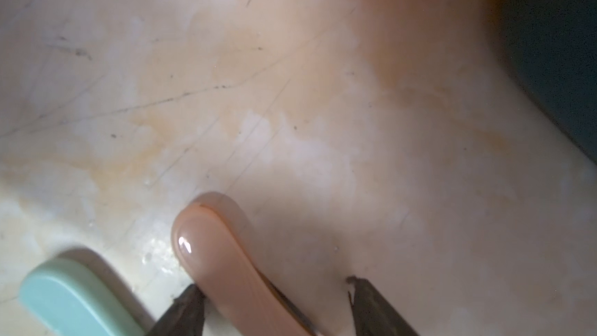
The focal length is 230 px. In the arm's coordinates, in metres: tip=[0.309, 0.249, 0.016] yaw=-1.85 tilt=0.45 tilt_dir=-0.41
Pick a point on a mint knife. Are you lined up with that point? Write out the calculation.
Mint knife: at (75, 309)
Going straight down, the gripper lands at: (274, 301)
Gap right in the picture ≈ -0.079 m
Gap up in the picture ≈ -0.001 m
Picture right, in the arm's axes = (cos(yaw), sin(yaw)) = (cos(-1.85), sin(-1.85)) = (-0.276, -0.961)
Picture up, in the arm's axes = (-sin(yaw), cos(yaw)) = (0.961, -0.276)
Move = gap right × picture right + gap up × picture up = -0.079 × (-0.276, -0.961) + (-0.001) × (0.961, -0.276) = (0.021, 0.076) m
Goal = tip + move = (0.309, 0.249) + (0.021, 0.076) = (0.330, 0.325) m
Distance to move = √(0.021² + 0.076²) = 0.079 m
Lined up (within 0.02 m)? 0.079 ≥ 0.02, so no
